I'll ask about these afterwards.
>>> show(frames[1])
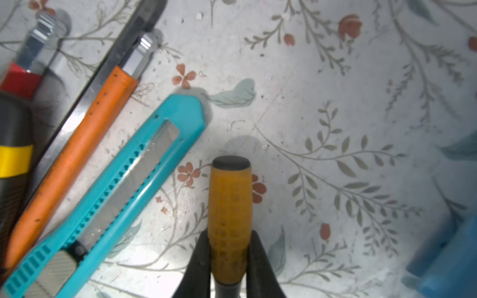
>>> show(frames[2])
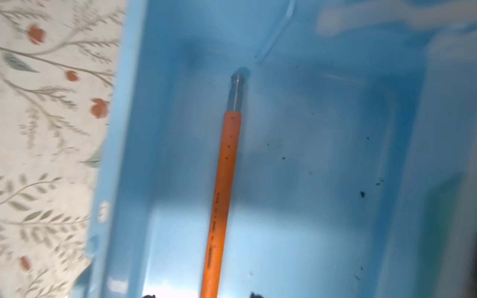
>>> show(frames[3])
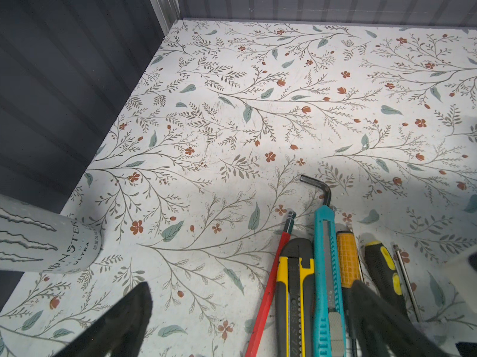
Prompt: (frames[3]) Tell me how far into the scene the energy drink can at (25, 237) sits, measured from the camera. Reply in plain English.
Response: About 189 mm from the camera.

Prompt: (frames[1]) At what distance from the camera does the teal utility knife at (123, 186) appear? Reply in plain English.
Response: I'd say 95 mm.

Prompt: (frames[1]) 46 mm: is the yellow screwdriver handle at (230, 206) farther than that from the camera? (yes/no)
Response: Yes

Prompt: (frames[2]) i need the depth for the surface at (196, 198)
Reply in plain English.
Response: It's roughly 150 mm from the lens.

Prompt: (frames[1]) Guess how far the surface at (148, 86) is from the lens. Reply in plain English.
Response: It's about 91 mm away.

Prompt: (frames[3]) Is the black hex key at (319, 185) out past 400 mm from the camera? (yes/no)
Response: No

